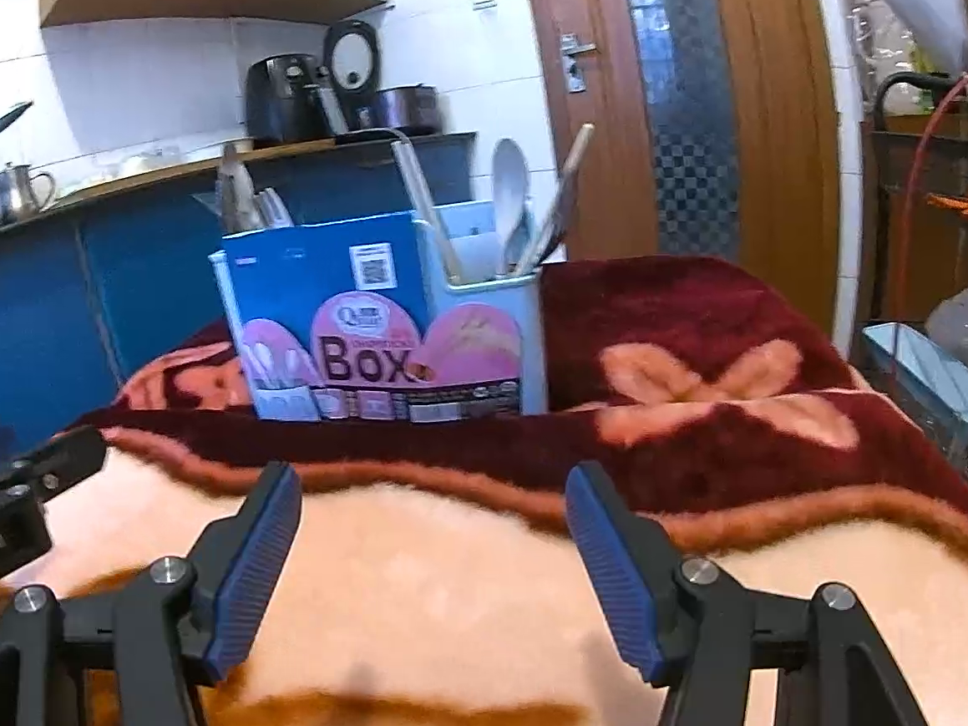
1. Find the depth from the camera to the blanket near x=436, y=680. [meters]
About 0.129 m
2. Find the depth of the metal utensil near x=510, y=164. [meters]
About 0.278 m
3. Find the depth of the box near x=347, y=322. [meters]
About 0.267 m
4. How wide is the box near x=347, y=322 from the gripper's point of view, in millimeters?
About 111 mm
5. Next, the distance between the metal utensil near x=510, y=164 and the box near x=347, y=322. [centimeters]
About 12.7 cm
